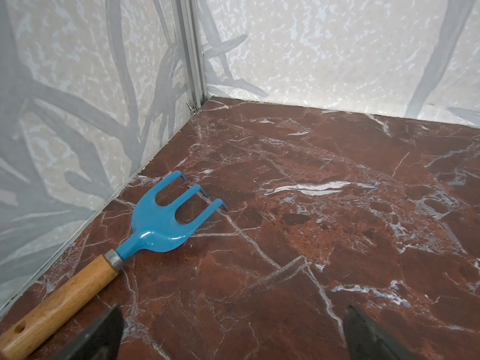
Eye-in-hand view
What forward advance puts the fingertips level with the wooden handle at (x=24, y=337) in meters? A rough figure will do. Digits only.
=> 0.04
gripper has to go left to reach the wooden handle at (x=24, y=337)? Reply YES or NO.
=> YES
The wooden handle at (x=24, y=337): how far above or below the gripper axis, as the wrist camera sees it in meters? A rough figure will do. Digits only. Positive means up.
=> -0.06
